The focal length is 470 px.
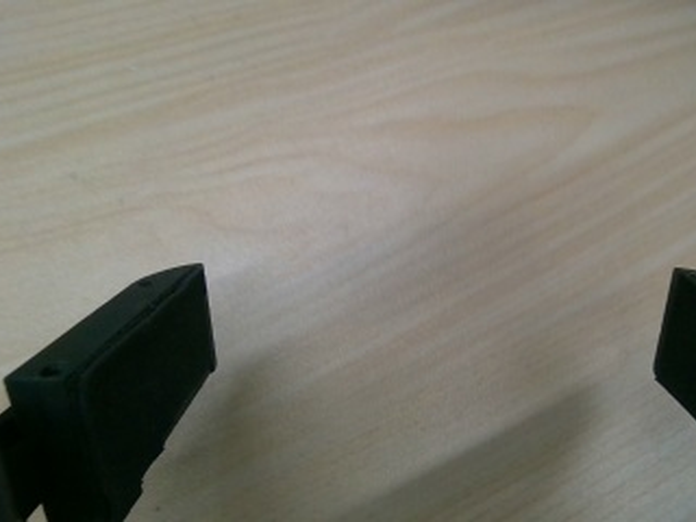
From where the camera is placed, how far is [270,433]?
0.10 meters

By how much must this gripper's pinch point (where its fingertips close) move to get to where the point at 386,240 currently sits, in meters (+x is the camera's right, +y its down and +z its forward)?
(-0.010, -0.013, 0.011)

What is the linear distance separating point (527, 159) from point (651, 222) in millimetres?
39

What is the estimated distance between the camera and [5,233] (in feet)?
0.41

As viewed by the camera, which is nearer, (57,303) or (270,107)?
(57,303)

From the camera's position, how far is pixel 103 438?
6.4 cm

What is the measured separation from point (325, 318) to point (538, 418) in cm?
5.5

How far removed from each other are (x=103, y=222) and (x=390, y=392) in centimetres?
8.5

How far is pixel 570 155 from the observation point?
0.438ft

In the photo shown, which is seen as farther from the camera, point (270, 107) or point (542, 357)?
point (270, 107)

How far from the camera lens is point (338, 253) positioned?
122mm

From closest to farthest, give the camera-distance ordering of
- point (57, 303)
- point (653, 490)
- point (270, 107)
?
point (653, 490) → point (57, 303) → point (270, 107)

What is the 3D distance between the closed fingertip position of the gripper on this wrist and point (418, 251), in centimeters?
1.4

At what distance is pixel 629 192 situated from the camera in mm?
128

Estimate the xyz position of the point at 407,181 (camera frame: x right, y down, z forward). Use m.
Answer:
(0.017, -0.022, 0.131)

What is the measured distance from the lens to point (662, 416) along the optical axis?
0.339 ft

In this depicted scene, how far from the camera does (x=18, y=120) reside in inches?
5.54

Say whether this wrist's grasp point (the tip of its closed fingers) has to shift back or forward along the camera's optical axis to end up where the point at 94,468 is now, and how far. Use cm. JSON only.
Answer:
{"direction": "back", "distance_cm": 5.0}

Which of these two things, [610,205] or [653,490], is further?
[610,205]

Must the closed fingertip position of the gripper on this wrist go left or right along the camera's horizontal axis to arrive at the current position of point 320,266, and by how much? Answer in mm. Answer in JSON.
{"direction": "left", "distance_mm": 27}

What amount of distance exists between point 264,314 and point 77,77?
0.10m

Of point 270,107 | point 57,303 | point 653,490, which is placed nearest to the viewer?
point 653,490

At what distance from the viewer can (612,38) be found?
15.3 centimetres

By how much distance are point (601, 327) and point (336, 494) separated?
0.244 ft

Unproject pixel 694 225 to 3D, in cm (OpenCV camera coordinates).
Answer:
(9.8, -1.0, 12.3)

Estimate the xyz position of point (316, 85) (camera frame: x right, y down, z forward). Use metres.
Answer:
(-0.009, -0.053, 0.145)

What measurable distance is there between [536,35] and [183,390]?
0.15 meters
